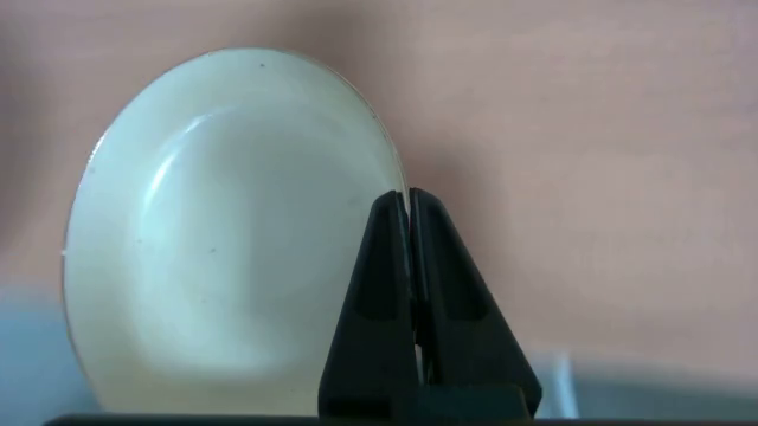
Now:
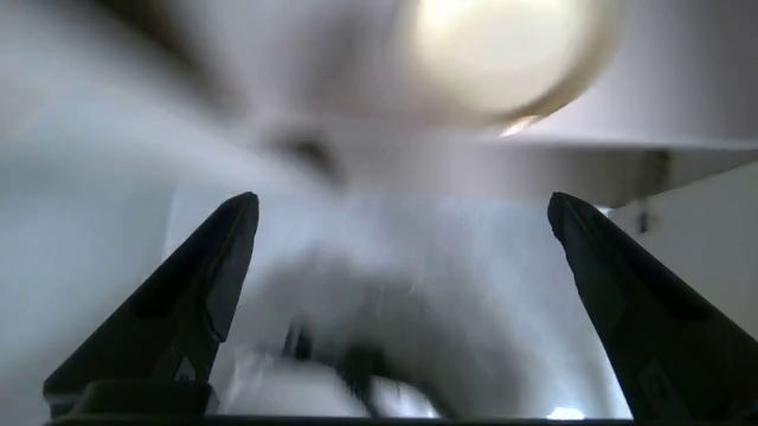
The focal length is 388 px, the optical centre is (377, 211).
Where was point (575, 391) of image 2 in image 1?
out of view
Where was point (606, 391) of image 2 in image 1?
out of view
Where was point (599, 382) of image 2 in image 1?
out of view
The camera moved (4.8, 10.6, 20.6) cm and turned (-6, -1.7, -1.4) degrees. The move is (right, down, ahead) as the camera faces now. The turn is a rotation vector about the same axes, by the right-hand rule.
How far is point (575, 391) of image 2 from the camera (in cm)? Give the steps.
Same point in image 1: out of view, so can't triangulate
Depth by eye ≈ 63.2 cm
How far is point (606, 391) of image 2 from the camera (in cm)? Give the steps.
Same point in image 1: out of view, so can't triangulate
Depth by eye ≈ 62.1 cm
